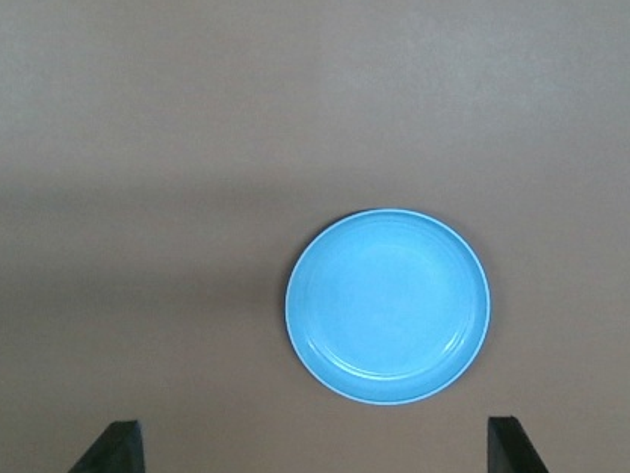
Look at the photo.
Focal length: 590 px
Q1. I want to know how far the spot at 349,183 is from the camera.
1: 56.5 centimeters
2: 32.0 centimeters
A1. 1

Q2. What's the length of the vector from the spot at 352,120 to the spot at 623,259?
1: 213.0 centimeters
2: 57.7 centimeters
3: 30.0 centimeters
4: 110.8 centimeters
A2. 3

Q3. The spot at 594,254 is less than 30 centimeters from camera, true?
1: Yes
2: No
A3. 2

